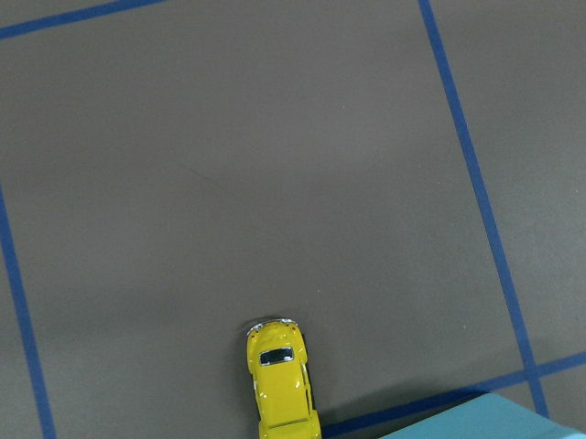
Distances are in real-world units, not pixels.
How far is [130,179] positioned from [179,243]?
0.068 meters

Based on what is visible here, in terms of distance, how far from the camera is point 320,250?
35.9cm

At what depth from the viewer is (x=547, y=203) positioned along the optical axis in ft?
1.203

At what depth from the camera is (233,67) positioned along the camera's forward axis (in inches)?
14.35

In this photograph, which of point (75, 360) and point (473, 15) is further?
point (473, 15)

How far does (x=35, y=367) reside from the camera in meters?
0.347

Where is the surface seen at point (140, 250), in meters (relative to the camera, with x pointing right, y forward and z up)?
(-0.128, 0.355, -0.027)

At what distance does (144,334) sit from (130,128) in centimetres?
17.4

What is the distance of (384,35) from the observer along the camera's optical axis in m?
0.370

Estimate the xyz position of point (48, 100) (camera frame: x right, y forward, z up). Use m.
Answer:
(-0.208, 0.358, 0.100)

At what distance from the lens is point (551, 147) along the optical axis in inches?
14.55

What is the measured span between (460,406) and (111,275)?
311 millimetres

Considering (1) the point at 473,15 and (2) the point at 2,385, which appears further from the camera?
(1) the point at 473,15

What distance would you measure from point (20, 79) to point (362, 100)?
0.960 feet

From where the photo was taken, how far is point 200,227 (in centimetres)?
35.7

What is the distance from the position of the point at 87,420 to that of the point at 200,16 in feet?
1.158

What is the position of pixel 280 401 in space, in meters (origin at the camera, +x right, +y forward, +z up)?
(-0.009, 0.316, -0.137)

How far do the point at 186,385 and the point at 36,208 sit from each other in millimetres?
194

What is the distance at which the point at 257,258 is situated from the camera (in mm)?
357

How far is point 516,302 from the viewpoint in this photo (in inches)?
14.24
